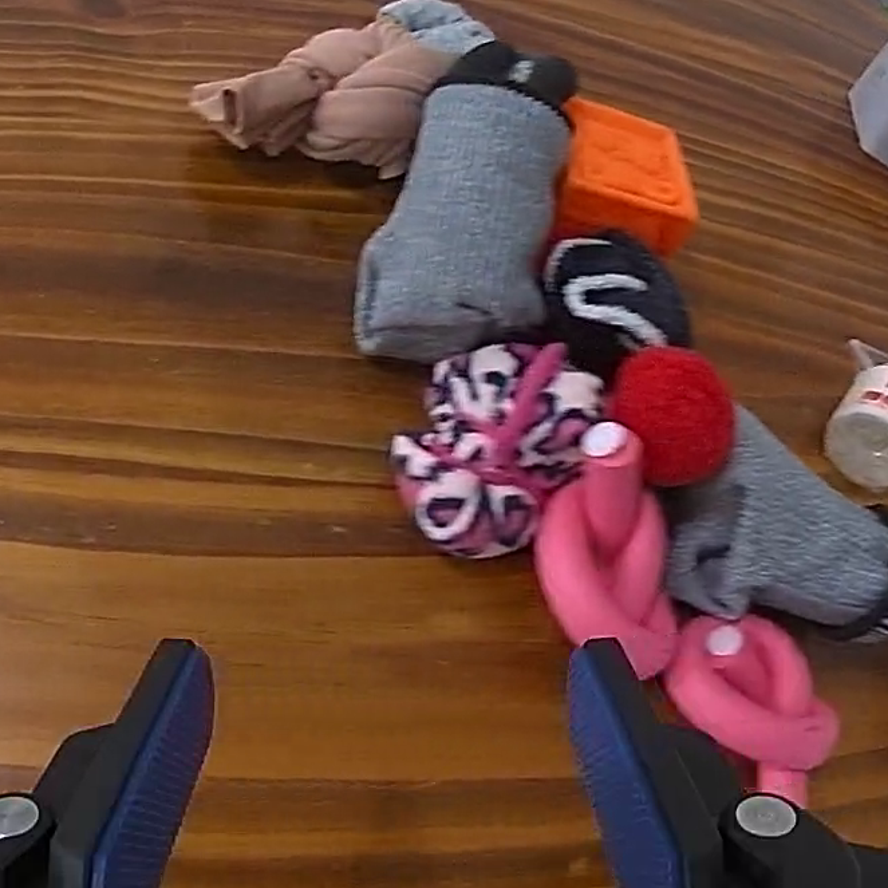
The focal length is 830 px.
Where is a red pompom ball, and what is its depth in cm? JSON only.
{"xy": [670, 399], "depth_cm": 21.5}
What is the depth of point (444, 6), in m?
0.33
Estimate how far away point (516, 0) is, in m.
0.41
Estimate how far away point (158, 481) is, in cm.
23.5
